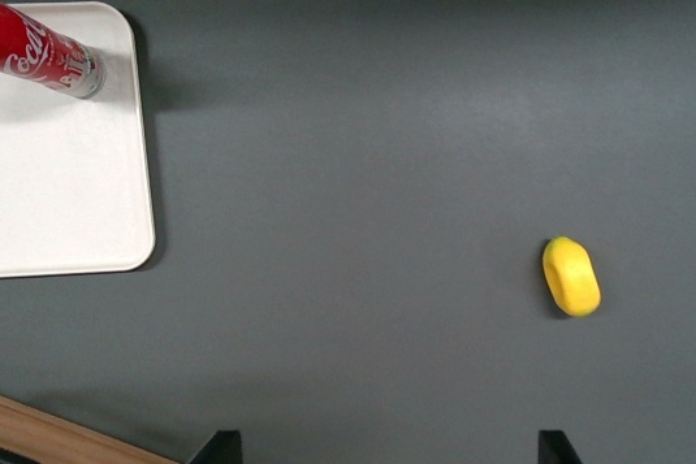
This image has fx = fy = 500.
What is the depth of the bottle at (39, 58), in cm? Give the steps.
Physical span ≈ 4.7 cm
Endpoints: (29, 80), (54, 31)
Span in the image = sqrt((54 - 29)^2 + (80 - 31)^2) = 55 px
Depth = focal length * physical span / span in the image = 500 * 4.7 / 55 = 42.7 cm
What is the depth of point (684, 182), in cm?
54.6
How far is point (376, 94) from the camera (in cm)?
51.6
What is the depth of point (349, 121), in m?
0.517
